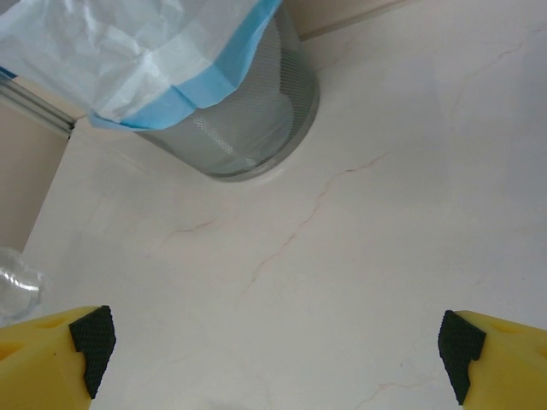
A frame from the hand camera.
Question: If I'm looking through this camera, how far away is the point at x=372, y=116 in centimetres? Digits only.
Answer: 38.3

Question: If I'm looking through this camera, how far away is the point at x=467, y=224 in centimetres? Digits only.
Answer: 29.1

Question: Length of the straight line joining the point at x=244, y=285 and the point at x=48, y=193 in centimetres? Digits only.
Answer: 56.0

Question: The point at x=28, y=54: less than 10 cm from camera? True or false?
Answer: False.

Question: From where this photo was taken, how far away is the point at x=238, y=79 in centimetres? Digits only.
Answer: 25.2

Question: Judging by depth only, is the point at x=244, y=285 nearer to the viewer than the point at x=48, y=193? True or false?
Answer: True.

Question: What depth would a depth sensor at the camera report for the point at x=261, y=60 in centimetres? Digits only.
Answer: 32.2

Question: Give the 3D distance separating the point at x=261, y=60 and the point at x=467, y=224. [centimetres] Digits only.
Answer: 24.0

